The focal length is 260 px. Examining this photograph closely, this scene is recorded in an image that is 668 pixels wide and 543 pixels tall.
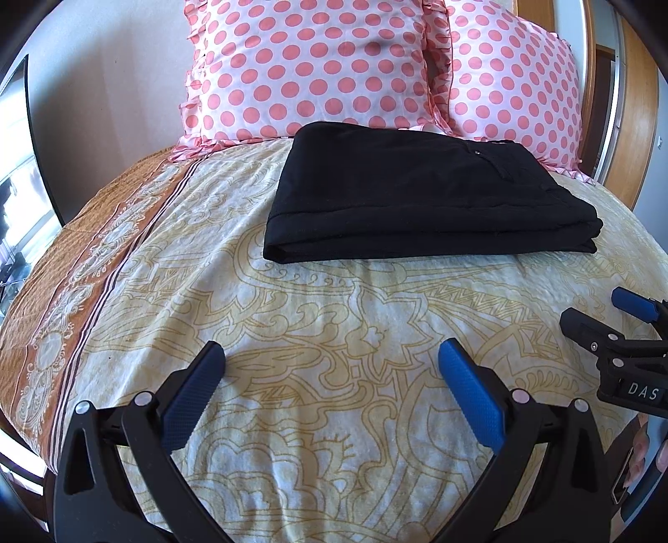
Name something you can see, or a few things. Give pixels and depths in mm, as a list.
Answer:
- black pants (418, 196): 188 mm
- bed (334, 318): 135 mm

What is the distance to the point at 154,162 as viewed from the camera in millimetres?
369

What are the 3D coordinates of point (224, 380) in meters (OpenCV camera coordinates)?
(-0.052, 0.050, 0.107)

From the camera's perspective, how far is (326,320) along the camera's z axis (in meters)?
0.134

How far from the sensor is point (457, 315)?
5.23 inches

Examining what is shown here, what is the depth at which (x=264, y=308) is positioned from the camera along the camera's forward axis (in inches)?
5.49

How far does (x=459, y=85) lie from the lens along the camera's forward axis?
349 millimetres

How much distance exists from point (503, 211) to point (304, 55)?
14.59 inches

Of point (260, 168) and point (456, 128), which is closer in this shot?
point (260, 168)

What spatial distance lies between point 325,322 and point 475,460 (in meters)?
0.102

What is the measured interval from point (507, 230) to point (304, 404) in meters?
0.174

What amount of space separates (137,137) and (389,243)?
67.6cm

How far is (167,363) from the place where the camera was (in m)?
0.108

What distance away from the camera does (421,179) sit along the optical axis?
209mm

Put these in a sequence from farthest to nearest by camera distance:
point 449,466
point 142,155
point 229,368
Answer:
point 142,155, point 229,368, point 449,466

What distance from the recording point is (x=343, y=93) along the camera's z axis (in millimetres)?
332

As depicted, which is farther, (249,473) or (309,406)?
(309,406)

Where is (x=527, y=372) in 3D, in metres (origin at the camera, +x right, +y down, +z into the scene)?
(0.104, 0.052, 0.101)
